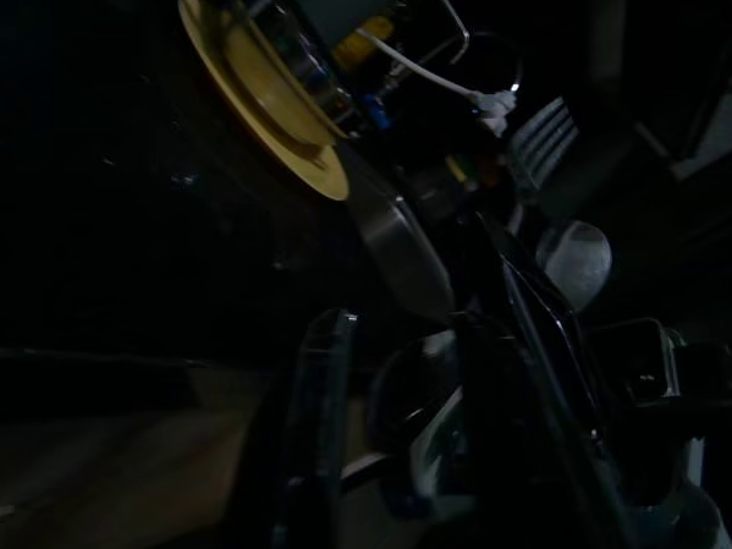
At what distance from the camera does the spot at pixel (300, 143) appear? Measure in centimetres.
Approx. 44.3 centimetres

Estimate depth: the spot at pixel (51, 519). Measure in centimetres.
Approx. 14.4 centimetres

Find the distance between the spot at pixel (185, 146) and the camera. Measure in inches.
Approx. 11.4 inches

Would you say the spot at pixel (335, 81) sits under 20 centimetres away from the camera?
No

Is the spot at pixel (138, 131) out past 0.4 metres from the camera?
No

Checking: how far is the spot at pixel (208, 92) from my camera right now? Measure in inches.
Approx. 14.2 inches

